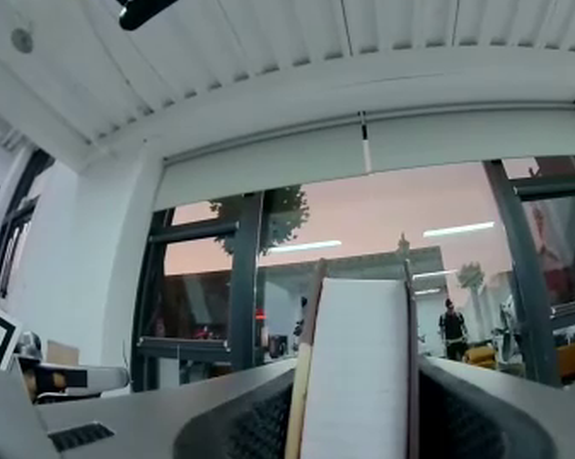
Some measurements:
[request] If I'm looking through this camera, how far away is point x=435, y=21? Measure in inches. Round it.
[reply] The depth is 49 in.
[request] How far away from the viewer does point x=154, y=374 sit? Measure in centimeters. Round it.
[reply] The camera is 191 cm from point x=154, y=374.
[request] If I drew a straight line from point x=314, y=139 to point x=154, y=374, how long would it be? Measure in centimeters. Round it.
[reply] approx 219 cm
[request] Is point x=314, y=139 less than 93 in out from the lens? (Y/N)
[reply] Y
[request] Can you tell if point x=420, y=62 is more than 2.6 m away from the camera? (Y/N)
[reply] N
